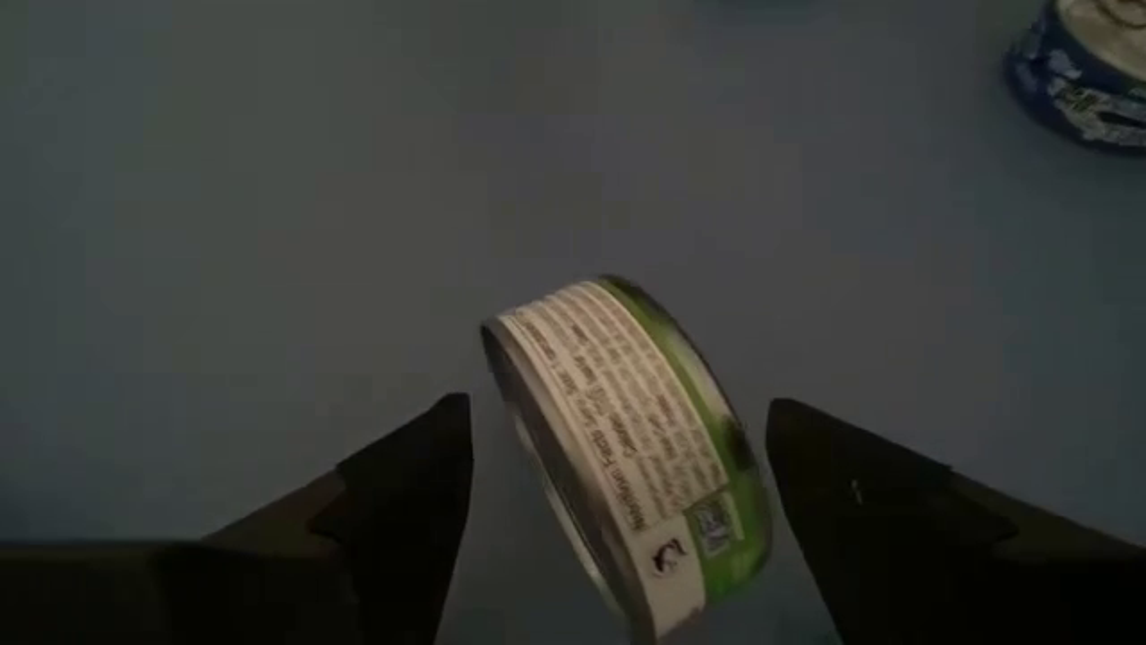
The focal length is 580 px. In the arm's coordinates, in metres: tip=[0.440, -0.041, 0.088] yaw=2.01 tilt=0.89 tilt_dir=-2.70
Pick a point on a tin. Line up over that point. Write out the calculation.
Tin: pixel (631, 447)
Spot straight below the gripper: (630, 428)
Gap right in the image: about 0.001 m
Gap up in the image: about -0.004 m
Image right, in the arm's axes = (cos(yaw), sin(yaw)) = (cos(2.01), sin(2.01)) = (-0.425, 0.905)
Image up, in the arm's axes = (-sin(yaw), cos(yaw)) = (-0.905, -0.425)
Move = gap right * image right + gap up * image up = 0.001 * (-0.425, 0.905) + (-0.004) * (-0.905, -0.425) = (0.003, 0.003) m
Goal = tip + move = (0.440, -0.041) + (0.003, 0.003) = (0.443, -0.038) m
Length of the move = sqrt(0.003^2 + 0.003^2) = 0.004 m
Lined up before moving (within 0.02 m)? 0.004 < 0.02, so yes
